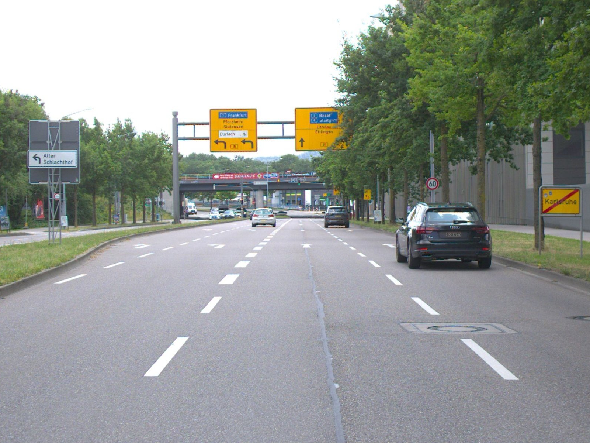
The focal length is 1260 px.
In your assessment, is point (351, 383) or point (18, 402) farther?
point (351, 383)

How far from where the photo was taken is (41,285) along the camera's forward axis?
21285 mm

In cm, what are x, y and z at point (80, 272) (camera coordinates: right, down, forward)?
(-429, 101, 2532)

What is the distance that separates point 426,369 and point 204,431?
3344 millimetres

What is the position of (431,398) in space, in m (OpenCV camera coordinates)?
(1.03, 1.33, 9.52)

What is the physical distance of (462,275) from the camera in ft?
80.4

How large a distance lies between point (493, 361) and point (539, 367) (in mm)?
569

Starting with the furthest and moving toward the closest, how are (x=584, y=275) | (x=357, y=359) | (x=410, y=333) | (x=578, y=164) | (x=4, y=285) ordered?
(x=578, y=164) → (x=584, y=275) → (x=4, y=285) → (x=410, y=333) → (x=357, y=359)

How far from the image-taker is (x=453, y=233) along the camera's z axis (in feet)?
85.4

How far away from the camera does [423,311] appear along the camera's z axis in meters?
16.8

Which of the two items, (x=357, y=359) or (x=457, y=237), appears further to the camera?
(x=457, y=237)

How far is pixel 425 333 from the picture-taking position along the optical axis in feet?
46.1

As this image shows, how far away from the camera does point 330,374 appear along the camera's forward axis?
35.0 feet

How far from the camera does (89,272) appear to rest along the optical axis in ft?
83.1

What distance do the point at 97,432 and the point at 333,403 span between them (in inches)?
78.4

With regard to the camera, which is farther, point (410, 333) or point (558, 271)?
point (558, 271)

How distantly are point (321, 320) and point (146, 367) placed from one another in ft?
14.3

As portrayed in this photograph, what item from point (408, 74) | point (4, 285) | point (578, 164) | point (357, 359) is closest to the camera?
point (357, 359)

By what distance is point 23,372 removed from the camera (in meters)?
10.8

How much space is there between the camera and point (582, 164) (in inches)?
2822

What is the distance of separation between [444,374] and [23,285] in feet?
34.9

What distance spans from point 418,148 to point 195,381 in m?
56.0

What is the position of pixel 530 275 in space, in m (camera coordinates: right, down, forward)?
(4.54, 1.03, 24.28)
